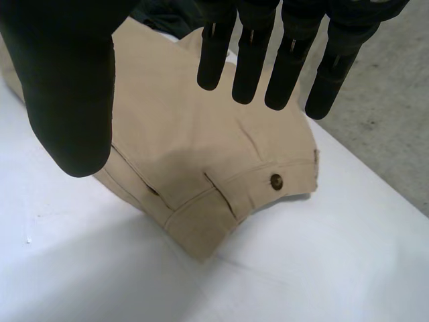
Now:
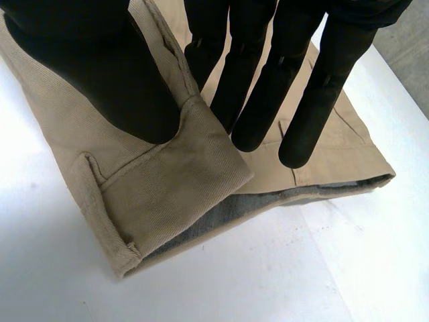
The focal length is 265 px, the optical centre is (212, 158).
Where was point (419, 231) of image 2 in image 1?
[345, 254]
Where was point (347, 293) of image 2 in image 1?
out of view
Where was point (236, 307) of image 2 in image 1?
out of view
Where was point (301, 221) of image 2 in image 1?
[206, 309]
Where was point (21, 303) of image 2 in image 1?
out of view
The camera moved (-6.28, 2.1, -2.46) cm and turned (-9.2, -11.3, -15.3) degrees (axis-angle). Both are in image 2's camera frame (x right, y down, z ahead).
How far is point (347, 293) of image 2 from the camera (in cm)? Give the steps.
In image 1: out of view, so can't triangulate
Estimated depth ~ 20.1 cm
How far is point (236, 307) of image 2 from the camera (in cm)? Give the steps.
In image 1: out of view, so can't triangulate
Estimated depth ~ 15.5 cm
